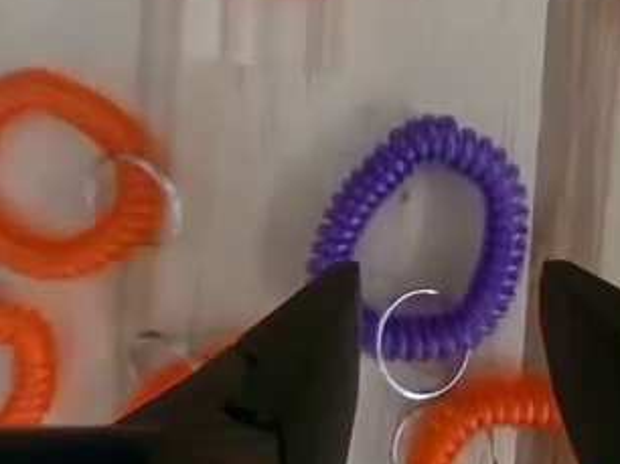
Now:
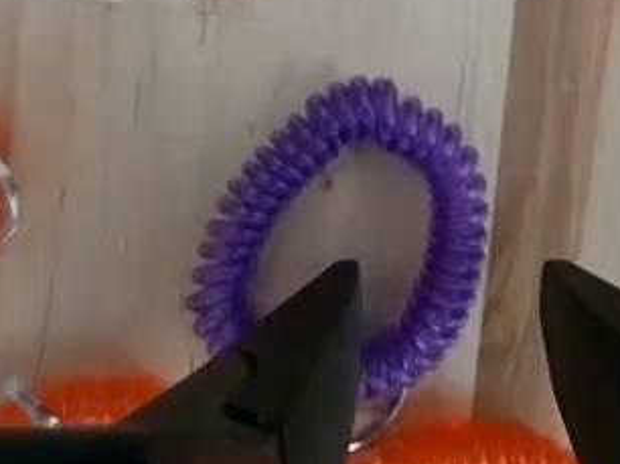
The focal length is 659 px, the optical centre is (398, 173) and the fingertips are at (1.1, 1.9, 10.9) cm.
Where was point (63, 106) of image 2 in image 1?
[206, 142]
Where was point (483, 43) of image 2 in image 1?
[521, 80]
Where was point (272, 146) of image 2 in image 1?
[364, 168]
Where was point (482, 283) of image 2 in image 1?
[526, 269]
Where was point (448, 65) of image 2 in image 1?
[495, 99]
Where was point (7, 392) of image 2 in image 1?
[176, 353]
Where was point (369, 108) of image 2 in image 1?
[437, 137]
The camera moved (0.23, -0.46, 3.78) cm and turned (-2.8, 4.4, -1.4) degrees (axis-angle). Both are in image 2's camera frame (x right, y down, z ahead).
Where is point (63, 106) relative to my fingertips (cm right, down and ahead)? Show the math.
In image 1: (206, 142)
Lens distortion: small
Without the rotation = (206, 142) rotated by (2.8, -4.4, 1.4) degrees = (150, 103)
Parallax in x = 150 − 63 = 87 px
Pixels from centre = 150 − 398 = -248 px
Depth = (focal length × move right − pixels from centre × move ahead) ÷ parallax = (659 × 0.23 − (-248) × 3.78) ÷ 87 = (151.57 − (-937.44)) ÷ 87 = 1089.01 ÷ 87 = 12.5 cm
Right of the camera = (x − centre x) × depth ÷ focal length = (63 − 398) × 12.5 ÷ 659 = -6.4 cm
Down from the camera = (y − centre y) × depth ÷ focal length = (106 − 173) × 12.5 ÷ 659 = -1.3 cm
Offset = (right, down, depth) − fingertips = (-6.4, -1.3, 12.5) − (1.1, 1.9, 10.9) = (-7.5, -3.2, 1.6) cm
Between the fingers? no
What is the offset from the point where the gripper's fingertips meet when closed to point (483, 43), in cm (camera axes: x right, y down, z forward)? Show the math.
In image 1: (521, 80)
Lens distortion: small, but the point shifts too little to triangulate reliably
Depth ≈ 11.9 cm
Right of the camera = (x − centre x) × depth ÷ focal length = (483 − 398) × 11.9 ÷ 659 = 1.5 cm
Down from the camera = (y − centre y) × depth ÷ focal length = (43 − 173) × 11.9 ÷ 659 = -2.3 cm
Offset = (right, down, depth) − fingertips = (1.5, -2.3, 11.9) − (1.1, 1.9, 10.9) = (0.4, -4.2, 1.0) cm
Between the fingers? no
